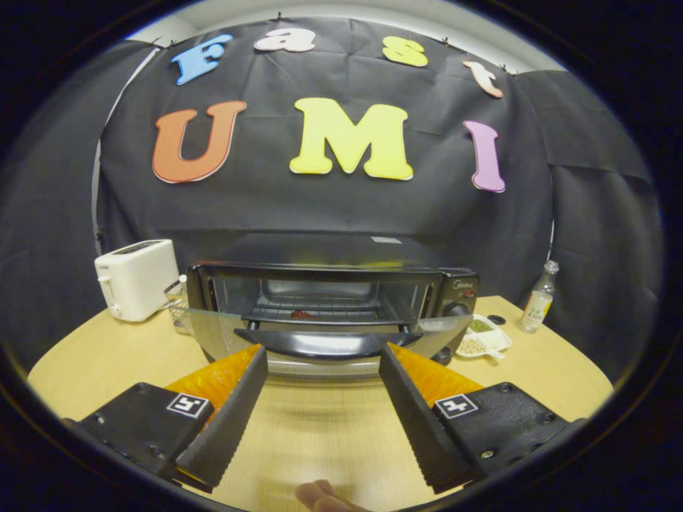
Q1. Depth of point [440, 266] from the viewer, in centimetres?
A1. Around 26.1 centimetres

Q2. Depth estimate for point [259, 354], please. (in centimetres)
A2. Around 12.5 centimetres

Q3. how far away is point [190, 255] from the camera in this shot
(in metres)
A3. Around 0.569 metres

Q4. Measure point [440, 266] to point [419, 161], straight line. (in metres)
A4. Around 0.494 metres

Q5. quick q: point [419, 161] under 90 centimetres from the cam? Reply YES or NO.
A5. YES

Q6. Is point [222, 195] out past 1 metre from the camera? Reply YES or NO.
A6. NO

